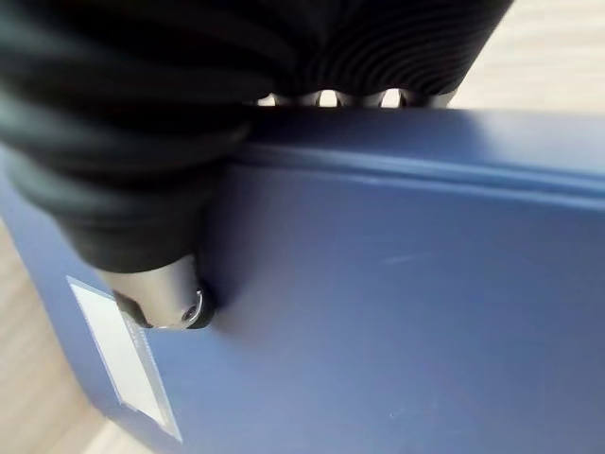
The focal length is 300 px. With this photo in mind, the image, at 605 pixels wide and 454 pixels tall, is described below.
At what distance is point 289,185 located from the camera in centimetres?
6.9

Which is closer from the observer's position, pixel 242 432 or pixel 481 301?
pixel 481 301

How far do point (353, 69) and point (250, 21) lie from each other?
1.26 inches

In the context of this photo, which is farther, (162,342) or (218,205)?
(162,342)

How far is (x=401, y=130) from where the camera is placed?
66 mm

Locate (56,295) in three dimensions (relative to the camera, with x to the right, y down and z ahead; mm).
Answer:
(-129, 29, 167)

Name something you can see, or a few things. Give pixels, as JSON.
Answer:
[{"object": "blue folder", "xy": [397, 284]}]

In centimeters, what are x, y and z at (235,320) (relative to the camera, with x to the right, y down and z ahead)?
(-1.7, 2.6, 10.0)

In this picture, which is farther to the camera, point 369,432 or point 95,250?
point 369,432

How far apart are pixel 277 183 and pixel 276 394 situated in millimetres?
77

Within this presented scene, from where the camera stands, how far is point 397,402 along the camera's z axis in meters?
0.083

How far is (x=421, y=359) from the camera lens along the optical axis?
0.245ft

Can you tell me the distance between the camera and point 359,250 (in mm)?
69

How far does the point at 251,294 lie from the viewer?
92 millimetres

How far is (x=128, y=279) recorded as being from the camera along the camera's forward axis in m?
0.076

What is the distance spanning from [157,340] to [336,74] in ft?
0.390

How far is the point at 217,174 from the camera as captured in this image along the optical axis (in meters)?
0.072

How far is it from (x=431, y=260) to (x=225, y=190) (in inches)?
2.05
